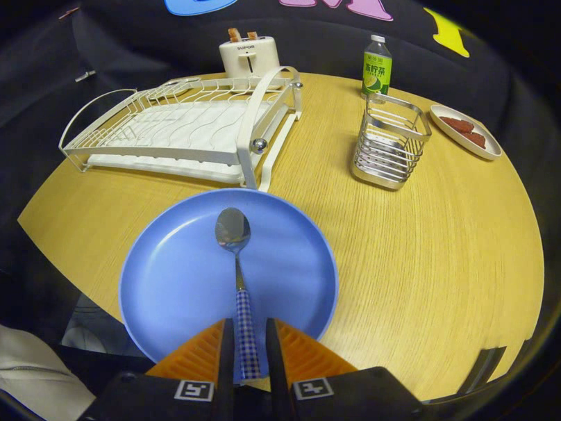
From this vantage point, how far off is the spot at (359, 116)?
39.2 cm

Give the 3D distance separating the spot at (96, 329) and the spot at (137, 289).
103.6 cm

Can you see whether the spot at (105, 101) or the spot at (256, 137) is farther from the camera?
the spot at (105, 101)

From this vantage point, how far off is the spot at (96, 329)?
65.8 cm

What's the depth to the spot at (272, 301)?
17.3 cm

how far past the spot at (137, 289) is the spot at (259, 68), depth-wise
22.8 cm

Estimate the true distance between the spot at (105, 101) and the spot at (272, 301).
110.5 cm

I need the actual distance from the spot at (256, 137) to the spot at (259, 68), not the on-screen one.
33.0 cm

